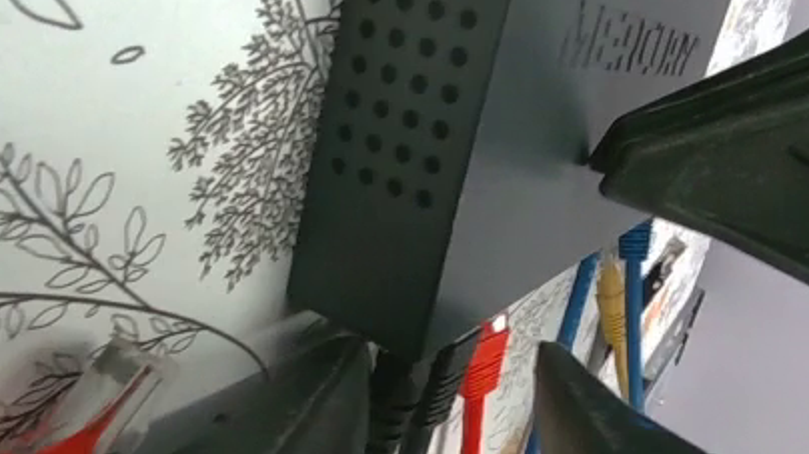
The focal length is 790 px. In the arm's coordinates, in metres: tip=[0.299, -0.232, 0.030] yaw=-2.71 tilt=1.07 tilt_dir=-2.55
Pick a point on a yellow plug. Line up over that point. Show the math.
Yellow plug: pixel (613, 275)
Where the gripper would land: (445, 356)
Error right in the image ≈ 0.137 m
Error up in the image ≈ -0.093 m, ignoring height (the point only appears above the landing spot because of the viewpoint)
Image right, in the arm's axes = (cos(yaw), sin(yaw)) = (cos(-2.71), sin(-2.71)) = (-0.908, -0.418)
Image up, in the arm's axes = (-sin(yaw), cos(yaw)) = (0.418, -0.908)
Move = error right × image right + error up × image up = 0.137 × (-0.908, -0.418) + (-0.093) × (0.418, -0.908) = (-0.163, 0.027) m
Goal = tip + move = (0.299, -0.232) + (-0.163, 0.027) = (0.136, -0.205) m
Distance to move = √((-0.163)² + 0.027²) = 0.165 m
Lined up before moving (within 0.02 m)? 0.165 ≥ 0.02, so no
